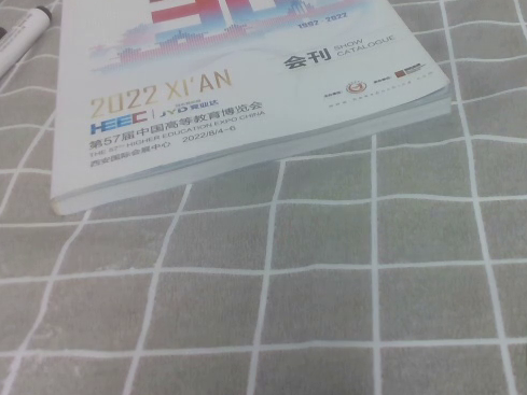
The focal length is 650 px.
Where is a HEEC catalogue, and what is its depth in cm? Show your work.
Location: (237, 54)
Endpoints: (57, 92), (391, 5)
Size in pixels = sqrt((391 - 57)**2 + (92 - 5)**2) = 345 px
True size ~ 20.2 cm
Depth = focal length * true size / size in pixels = 650 * 20.2 / 345 = 38.1 cm
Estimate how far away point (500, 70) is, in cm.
35.1
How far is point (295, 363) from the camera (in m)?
0.238
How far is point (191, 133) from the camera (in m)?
0.330
